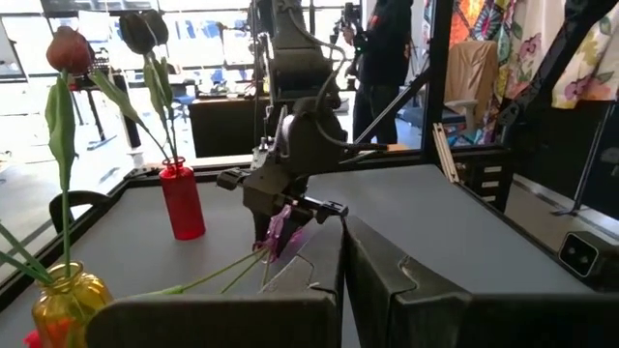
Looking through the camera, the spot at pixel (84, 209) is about 2 feet away.
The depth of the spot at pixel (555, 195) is 8 feet.
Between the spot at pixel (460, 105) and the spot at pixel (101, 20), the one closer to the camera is the spot at pixel (460, 105).
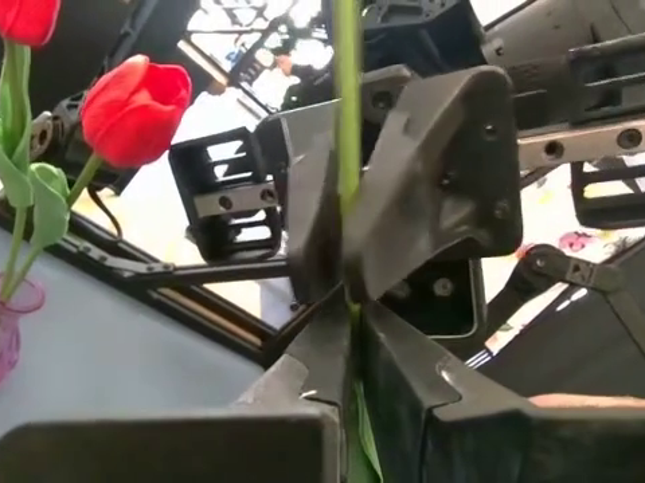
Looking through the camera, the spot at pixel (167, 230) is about 2 feet away.
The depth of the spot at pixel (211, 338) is 2 feet.
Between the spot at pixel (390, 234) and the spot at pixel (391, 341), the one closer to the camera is the spot at pixel (391, 341).
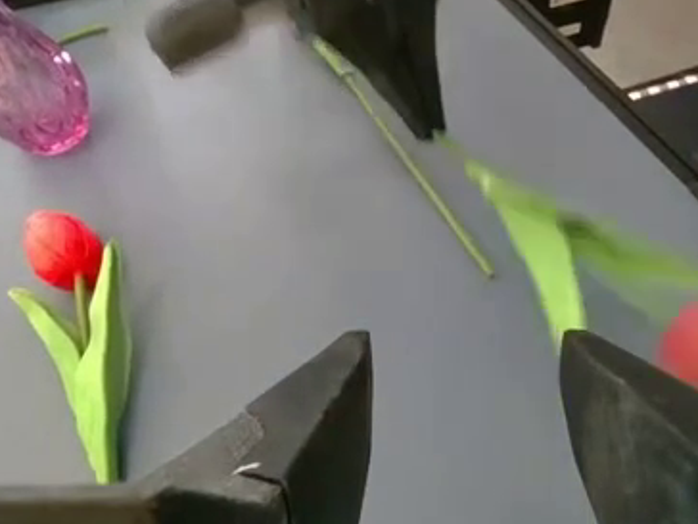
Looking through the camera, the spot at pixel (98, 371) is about 1 foot away.
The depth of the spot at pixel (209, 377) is 1 foot.
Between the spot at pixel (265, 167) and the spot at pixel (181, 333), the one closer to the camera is the spot at pixel (181, 333).
